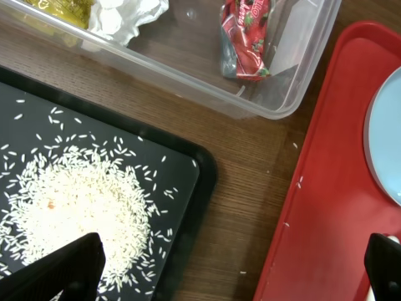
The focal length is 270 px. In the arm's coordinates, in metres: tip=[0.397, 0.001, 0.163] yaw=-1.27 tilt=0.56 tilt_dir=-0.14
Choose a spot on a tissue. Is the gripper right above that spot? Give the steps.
Tissue: pixel (123, 12)
Where the gripper would land: (189, 193)
Gap right in the picture ≈ -0.058 m
Gap up in the picture ≈ 0.148 m
Picture right, in the arm's axes = (cos(yaw), sin(yaw)) = (cos(-1.27), sin(-1.27)) = (0.296, -0.955)
Picture up, in the arm's axes = (-sin(yaw), cos(yaw)) = (0.955, 0.296)
Move = gap right × picture right + gap up × picture up = -0.058 × (0.296, -0.955) + 0.148 × (0.955, 0.296) = (0.124, 0.099) m
Goal = tip + move = (0.397, 0.001) + (0.124, 0.099) = (0.521, 0.100) m
Distance to move = √(0.124² + 0.099²) = 0.159 m
Lined up (within 0.02 m)? 0.159 ≥ 0.02, so no
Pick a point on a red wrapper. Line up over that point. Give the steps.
Red wrapper: pixel (245, 38)
Where the gripper would land: (189, 193)
Gap right in the picture ≈ 0.045 m
Gap up in the picture ≈ 0.144 m
Picture right, in the arm's axes = (cos(yaw), sin(yaw)) = (cos(-1.27), sin(-1.27)) = (0.296, -0.955)
Picture up, in the arm's axes = (-sin(yaw), cos(yaw)) = (0.955, 0.296)
Move = gap right × picture right + gap up × picture up = 0.045 × (0.296, -0.955) + 0.144 × (0.955, 0.296) = (0.151, 0.000) m
Goal = tip + move = (0.397, 0.001) + (0.151, 0.000) = (0.548, 0.001) m
Distance to move = √(0.151² + 0.000²) = 0.151 m
Lined up before the move (within 0.02 m)? 0.151 ≥ 0.02, so no
